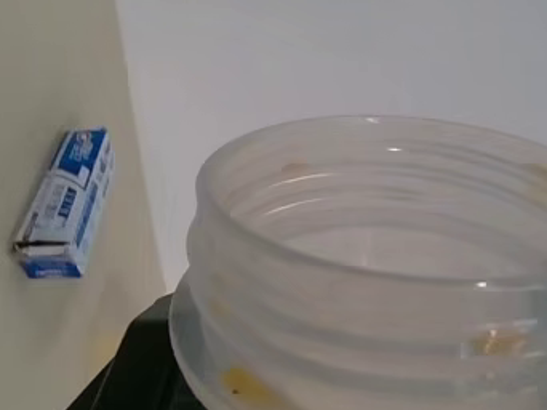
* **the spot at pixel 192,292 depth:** 3 in
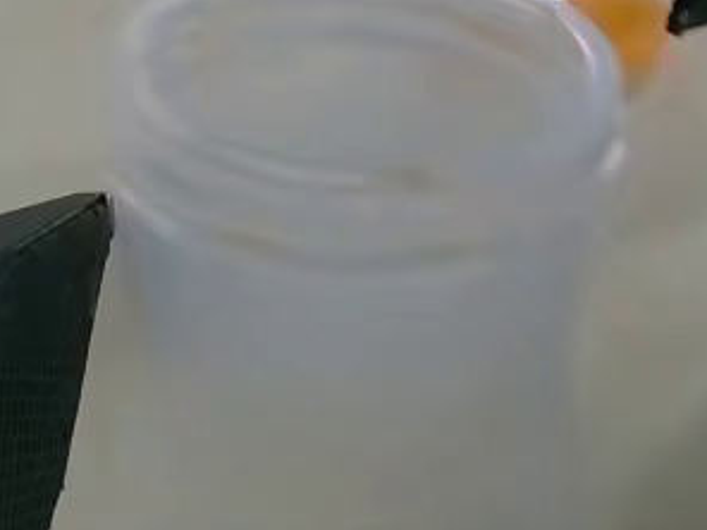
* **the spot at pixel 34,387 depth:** 3 in
